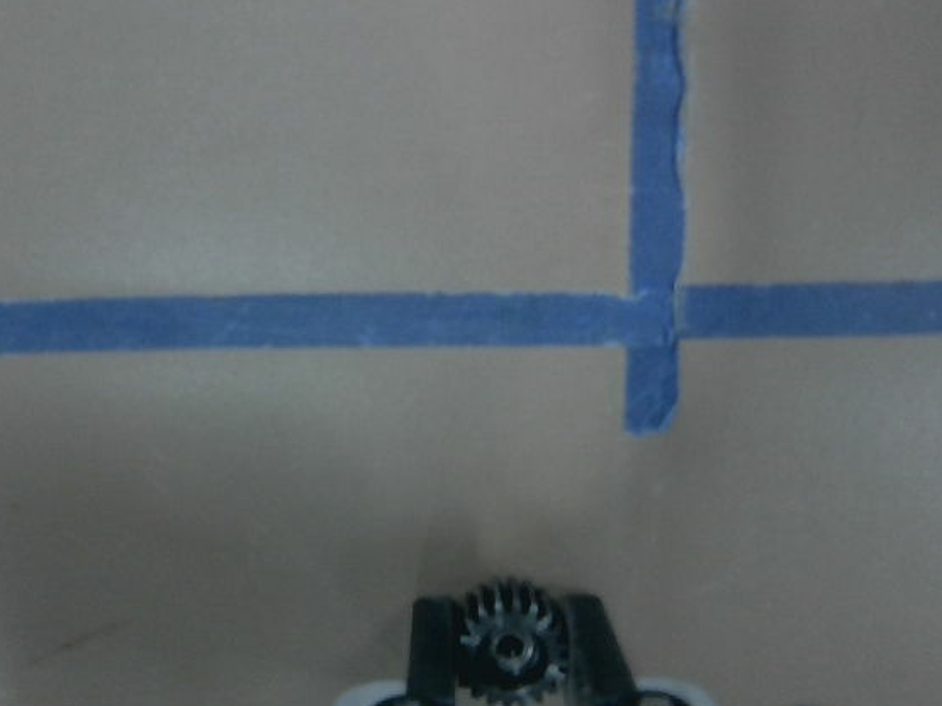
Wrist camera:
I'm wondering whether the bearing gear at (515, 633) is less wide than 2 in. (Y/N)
Y
